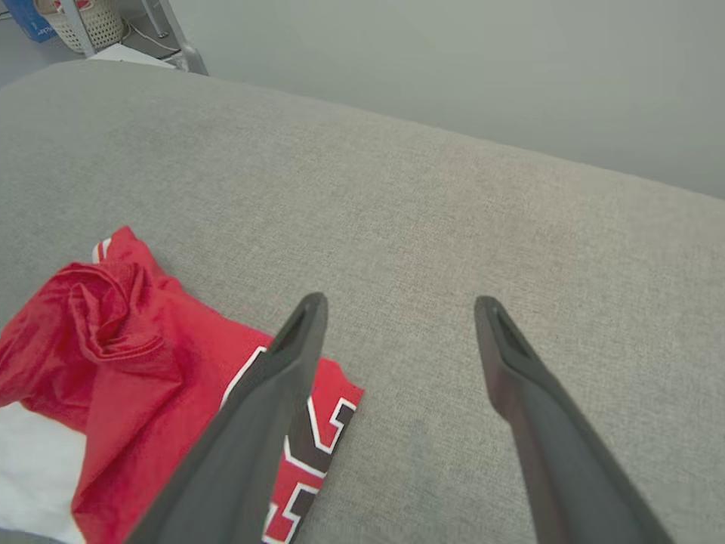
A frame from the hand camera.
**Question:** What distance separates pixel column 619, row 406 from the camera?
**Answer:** Roughly 21.7 centimeters.

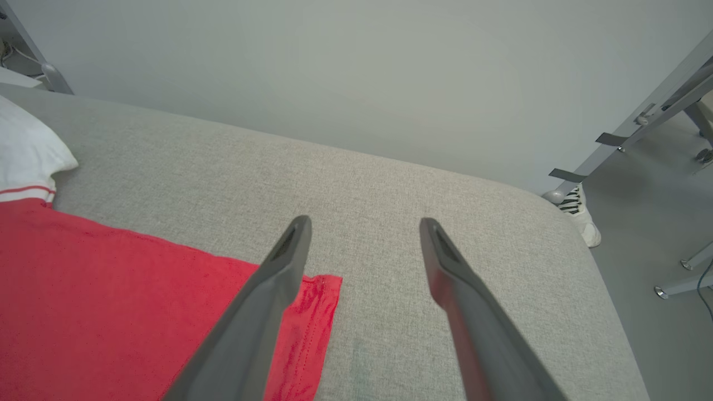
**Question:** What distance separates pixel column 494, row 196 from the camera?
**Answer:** Roughly 35.8 centimeters.

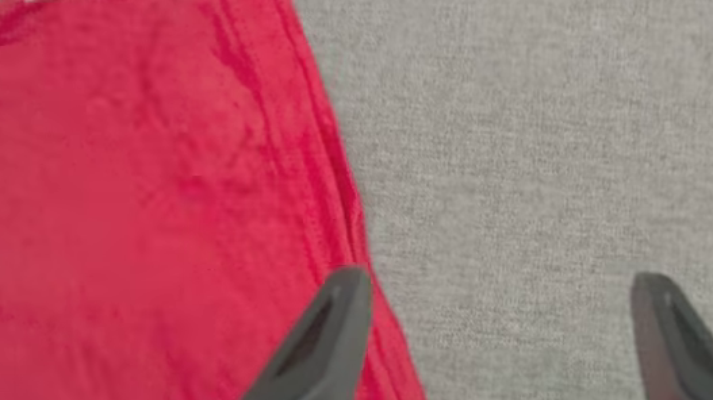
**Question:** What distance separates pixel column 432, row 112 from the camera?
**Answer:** Roughly 22.9 centimeters.

